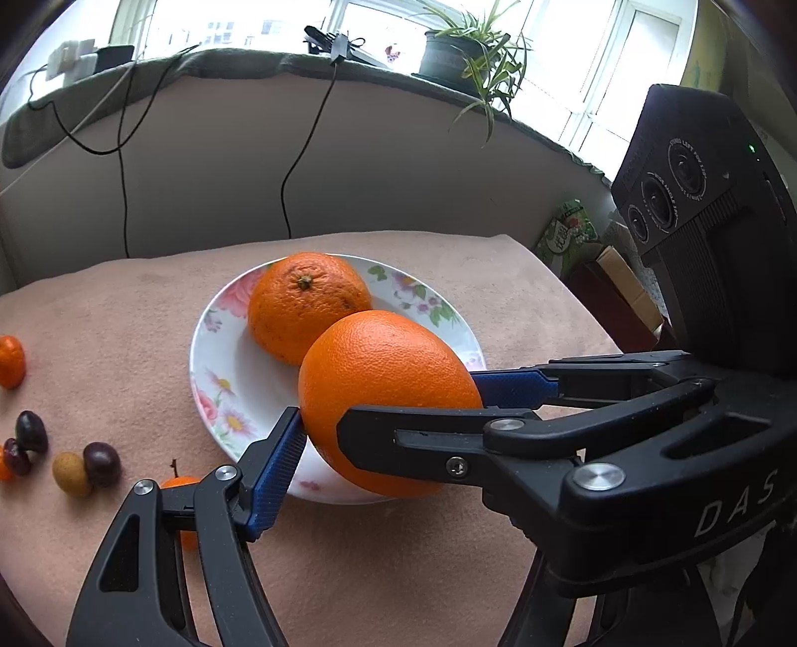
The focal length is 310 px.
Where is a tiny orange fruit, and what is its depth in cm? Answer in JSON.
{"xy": [308, 290], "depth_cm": 15.4}
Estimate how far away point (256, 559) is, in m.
0.10
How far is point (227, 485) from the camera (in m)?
0.07
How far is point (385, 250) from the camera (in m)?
0.31
